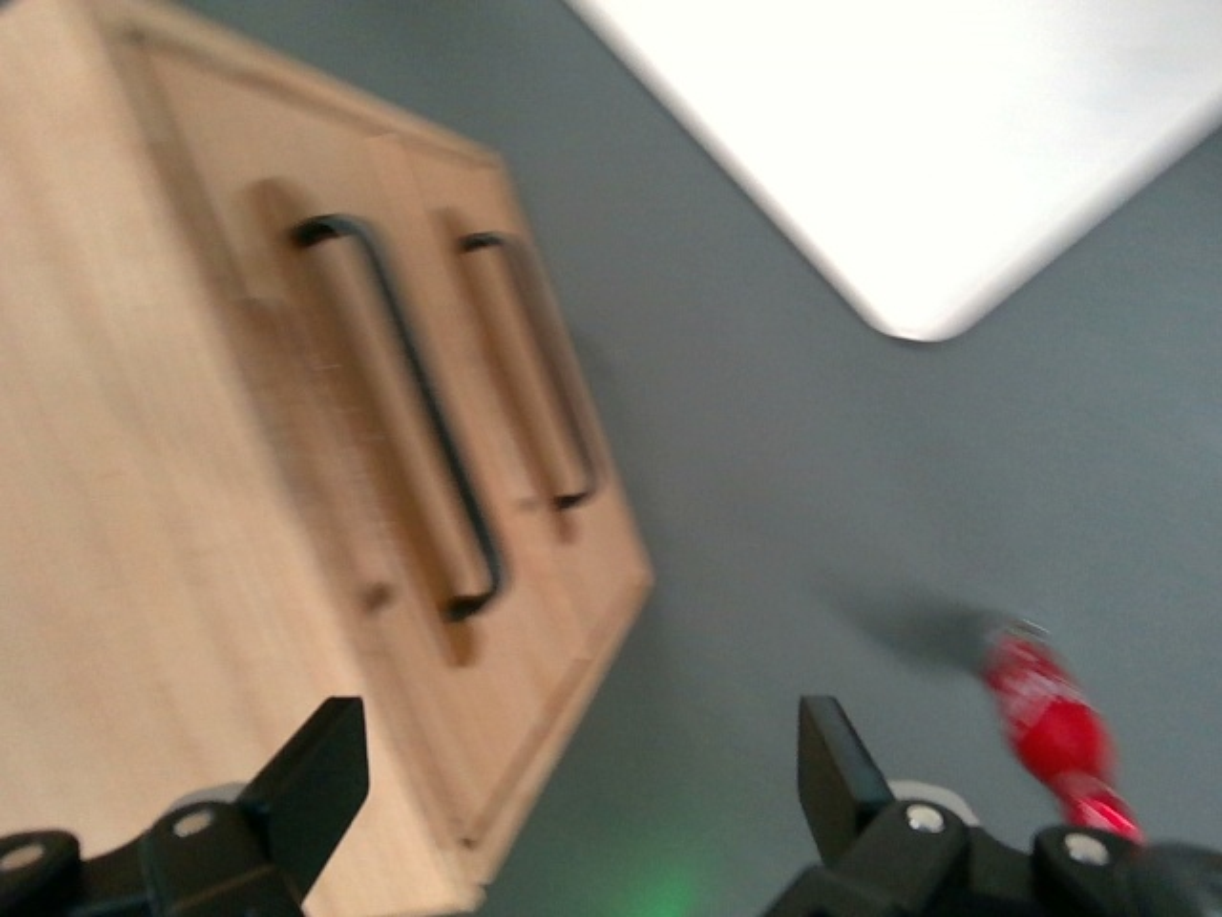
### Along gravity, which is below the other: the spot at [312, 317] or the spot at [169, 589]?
spot at [312, 317]

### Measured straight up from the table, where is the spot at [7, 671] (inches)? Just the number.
14.5

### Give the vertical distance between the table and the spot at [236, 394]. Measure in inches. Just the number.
13.8

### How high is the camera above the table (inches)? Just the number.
21.4

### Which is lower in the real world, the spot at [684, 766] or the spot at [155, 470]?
spot at [684, 766]

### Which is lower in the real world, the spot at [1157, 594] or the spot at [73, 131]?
spot at [1157, 594]

